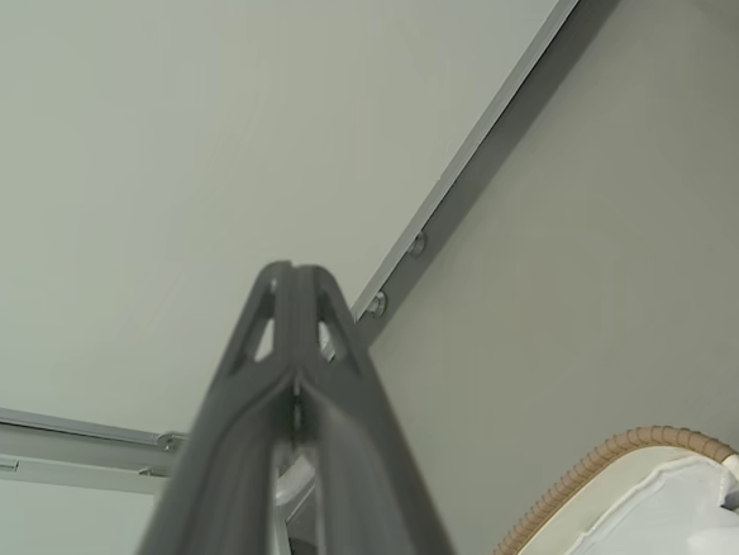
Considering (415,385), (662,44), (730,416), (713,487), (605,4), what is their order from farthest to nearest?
(415,385), (605,4), (662,44), (730,416), (713,487)

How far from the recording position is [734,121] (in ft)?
1.791

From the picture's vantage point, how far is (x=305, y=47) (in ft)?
1.936

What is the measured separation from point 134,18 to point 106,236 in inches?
9.71

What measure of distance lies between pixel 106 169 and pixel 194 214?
0.109 m

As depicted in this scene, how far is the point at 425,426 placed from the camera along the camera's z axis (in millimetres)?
779

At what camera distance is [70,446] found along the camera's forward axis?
0.810m

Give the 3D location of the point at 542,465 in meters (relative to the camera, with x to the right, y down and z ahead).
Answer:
(0.160, 0.176, 0.628)

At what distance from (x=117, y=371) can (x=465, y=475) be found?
0.449 meters

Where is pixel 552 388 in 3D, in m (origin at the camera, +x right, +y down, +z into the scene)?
(0.173, 0.105, 0.638)

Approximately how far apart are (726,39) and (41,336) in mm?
779

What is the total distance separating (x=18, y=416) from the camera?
0.790m

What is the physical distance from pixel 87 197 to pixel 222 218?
14.8 cm

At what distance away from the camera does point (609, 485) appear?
0.420m

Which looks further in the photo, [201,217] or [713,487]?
[201,217]

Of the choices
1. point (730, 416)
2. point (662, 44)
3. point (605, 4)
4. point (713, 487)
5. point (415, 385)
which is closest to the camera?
point (713, 487)

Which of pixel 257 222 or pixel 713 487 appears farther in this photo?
pixel 257 222

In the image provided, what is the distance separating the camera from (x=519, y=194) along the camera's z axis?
0.736 meters

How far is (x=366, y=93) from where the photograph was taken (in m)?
0.639

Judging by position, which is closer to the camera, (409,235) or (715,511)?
(715,511)

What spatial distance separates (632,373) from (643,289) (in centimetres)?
7.3

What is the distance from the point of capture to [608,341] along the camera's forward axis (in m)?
0.600

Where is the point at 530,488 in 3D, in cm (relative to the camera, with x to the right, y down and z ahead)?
(15.0, 19.9, 63.2)
